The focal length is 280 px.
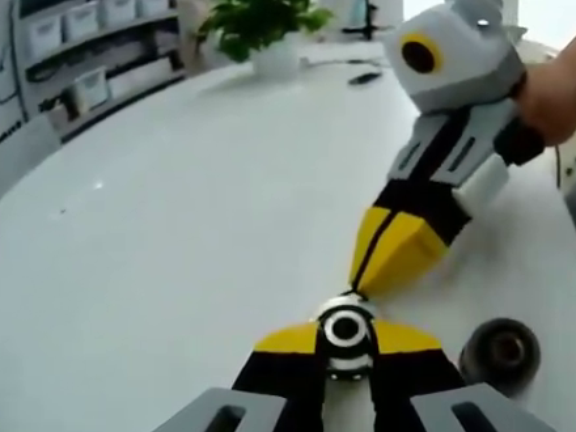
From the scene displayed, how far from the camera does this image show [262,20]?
0.581m

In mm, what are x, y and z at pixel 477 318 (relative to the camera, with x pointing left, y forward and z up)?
(-104, 124, -62)

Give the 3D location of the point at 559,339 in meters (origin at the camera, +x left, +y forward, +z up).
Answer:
(-0.150, 0.090, -0.079)

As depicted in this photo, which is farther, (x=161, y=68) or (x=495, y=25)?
(x=161, y=68)

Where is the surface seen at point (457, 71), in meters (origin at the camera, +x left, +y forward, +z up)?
(-0.091, 0.118, 0.081)

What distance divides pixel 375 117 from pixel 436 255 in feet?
0.998

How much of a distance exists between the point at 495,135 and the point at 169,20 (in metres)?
2.973

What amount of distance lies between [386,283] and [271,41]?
0.690 metres

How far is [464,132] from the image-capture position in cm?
12.8

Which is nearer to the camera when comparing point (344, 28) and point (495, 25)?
point (495, 25)

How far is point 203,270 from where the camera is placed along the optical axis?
196 mm

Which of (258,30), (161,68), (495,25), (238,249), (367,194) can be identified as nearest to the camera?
(495,25)

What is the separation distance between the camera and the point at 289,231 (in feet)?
0.699

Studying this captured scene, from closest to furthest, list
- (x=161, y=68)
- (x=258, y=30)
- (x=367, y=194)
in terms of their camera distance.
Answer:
(x=367, y=194) → (x=258, y=30) → (x=161, y=68)

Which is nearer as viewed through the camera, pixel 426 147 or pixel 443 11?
pixel 443 11

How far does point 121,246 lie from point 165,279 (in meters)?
0.081

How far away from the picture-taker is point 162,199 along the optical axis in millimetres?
286

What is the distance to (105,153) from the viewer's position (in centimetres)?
47.9

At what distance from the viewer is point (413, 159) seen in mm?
158

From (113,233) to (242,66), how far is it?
105.3 cm

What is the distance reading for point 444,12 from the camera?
104 mm

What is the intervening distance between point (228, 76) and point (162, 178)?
738 mm

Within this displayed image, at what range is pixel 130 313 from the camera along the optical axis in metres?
0.172
